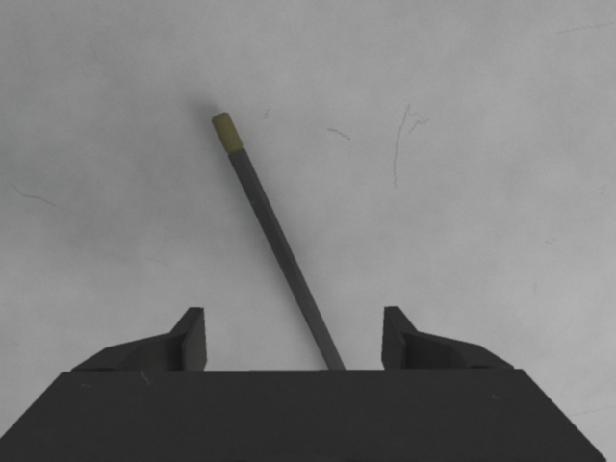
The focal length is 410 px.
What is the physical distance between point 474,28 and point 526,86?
31mm

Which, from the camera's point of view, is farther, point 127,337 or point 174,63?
point 127,337

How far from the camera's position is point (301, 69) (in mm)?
155

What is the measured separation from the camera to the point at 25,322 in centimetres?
17.7

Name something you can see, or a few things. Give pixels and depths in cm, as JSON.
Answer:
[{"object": "pencil", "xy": [275, 238], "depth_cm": 16.6}]

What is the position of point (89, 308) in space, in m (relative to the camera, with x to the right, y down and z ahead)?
(-0.095, 0.034, 0.177)

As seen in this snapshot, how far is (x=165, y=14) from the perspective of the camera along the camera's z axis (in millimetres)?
147

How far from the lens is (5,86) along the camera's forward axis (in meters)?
0.150

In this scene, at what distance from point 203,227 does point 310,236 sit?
45 millimetres

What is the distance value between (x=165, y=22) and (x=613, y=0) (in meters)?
0.166

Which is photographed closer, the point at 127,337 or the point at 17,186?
the point at 17,186

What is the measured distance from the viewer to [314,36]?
152mm

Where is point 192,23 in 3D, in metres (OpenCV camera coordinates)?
(-0.042, -0.075, 0.148)

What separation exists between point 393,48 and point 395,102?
0.064 ft

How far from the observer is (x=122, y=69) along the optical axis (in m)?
0.151

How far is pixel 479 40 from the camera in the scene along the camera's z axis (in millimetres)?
156

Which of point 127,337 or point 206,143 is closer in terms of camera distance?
point 206,143

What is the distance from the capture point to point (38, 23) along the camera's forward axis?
0.475ft
